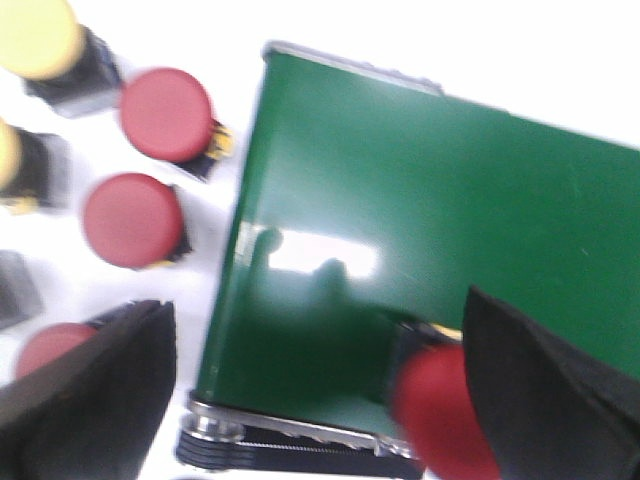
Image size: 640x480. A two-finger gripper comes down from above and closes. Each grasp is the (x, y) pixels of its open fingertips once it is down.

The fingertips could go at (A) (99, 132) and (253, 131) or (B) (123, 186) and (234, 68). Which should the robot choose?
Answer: A

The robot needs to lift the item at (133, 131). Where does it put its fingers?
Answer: [[114, 73], [243, 178]]

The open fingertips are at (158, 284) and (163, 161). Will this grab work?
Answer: No

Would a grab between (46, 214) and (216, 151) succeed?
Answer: No

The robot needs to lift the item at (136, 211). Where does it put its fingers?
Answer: [[56, 210], [233, 235]]

